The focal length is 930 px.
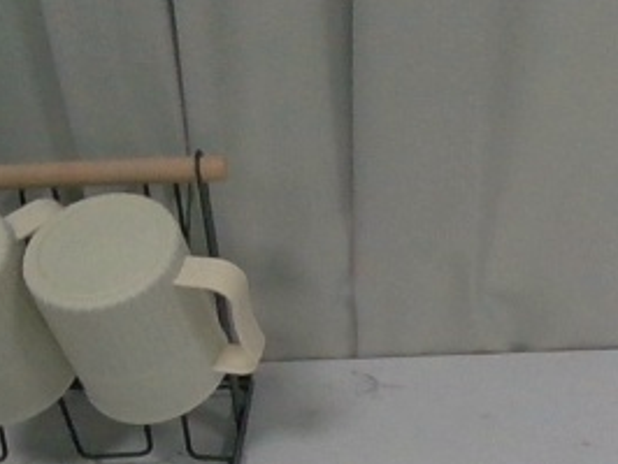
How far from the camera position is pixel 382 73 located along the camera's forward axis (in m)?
0.538

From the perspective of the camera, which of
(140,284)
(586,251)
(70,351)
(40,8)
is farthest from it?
(586,251)

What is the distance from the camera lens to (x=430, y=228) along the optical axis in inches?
23.23

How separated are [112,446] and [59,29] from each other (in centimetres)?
24.2

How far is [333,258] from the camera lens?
0.608 m

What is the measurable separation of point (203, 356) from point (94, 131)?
16.1 centimetres

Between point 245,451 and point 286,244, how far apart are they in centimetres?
13.5

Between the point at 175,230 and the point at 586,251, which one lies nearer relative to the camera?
the point at 175,230

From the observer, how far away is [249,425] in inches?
23.13

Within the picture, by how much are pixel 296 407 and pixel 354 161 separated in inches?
6.50

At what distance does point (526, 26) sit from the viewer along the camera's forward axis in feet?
1.723

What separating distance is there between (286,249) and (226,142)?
82 mm

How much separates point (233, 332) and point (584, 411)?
0.769 feet

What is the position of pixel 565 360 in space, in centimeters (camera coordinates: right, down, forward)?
(18.1, 9.0, 63.3)

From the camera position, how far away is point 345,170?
57.5 centimetres

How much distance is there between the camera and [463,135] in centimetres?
55.4

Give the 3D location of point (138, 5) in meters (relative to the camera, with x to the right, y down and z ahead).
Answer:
(-0.090, -0.119, 0.525)

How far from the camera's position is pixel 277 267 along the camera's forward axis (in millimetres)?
615

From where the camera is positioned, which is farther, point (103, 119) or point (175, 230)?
point (103, 119)

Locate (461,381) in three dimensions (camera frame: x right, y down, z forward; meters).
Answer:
(0.103, 0.102, 0.617)

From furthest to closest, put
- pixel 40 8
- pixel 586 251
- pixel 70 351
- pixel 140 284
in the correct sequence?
pixel 586 251 → pixel 40 8 → pixel 70 351 → pixel 140 284

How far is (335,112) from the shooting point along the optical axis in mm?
557
